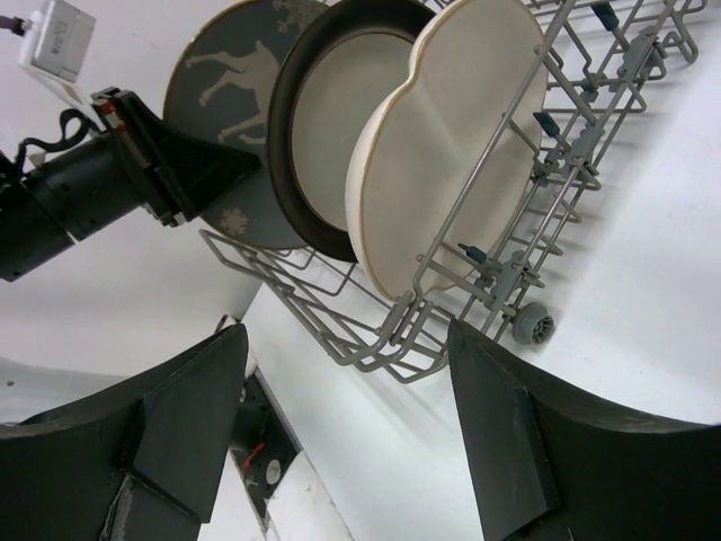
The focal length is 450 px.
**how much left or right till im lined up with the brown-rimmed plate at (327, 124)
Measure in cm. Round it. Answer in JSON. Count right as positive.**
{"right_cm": -2}

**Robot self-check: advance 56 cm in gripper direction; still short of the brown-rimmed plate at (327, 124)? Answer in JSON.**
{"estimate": false}

